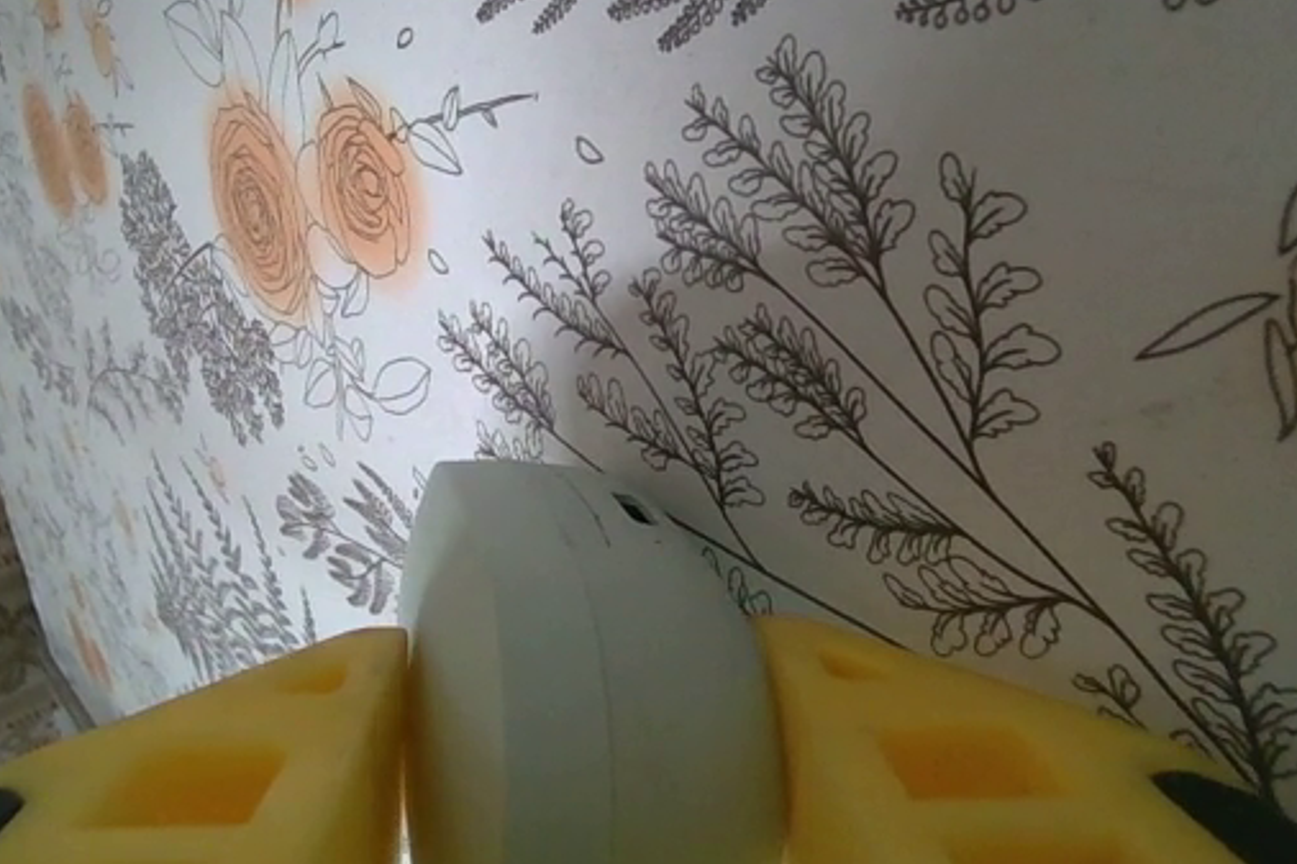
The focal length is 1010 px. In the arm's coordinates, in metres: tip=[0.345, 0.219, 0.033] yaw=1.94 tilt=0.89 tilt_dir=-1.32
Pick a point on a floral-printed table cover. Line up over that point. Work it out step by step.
Floral-printed table cover: pixel (808, 103)
Spot straight below the gripper: (740, 576)
Error right in the image ≈ 0.006 m
Error up in the image ≈ 0.050 m
Image right, in the arm's axes = (cos(yaw), sin(yaw)) = (cos(1.94), sin(1.94)) = (-0.361, 0.933)
Image up, in the arm's axes = (-sin(yaw), cos(yaw)) = (-0.933, -0.361)
Move = error right × image right + error up × image up = 0.006 × (-0.361, 0.933) + 0.050 × (-0.933, -0.361) = (-0.049, -0.012) m
New position = tip + move = (0.345, 0.219) + (-0.049, -0.012) = (0.296, 0.207) m
Length of the move = √((-0.049)² + (-0.012)²) = 0.050 m
Lined up to begin with (within 0.02 m)? 0.050 ≥ 0.02, so no
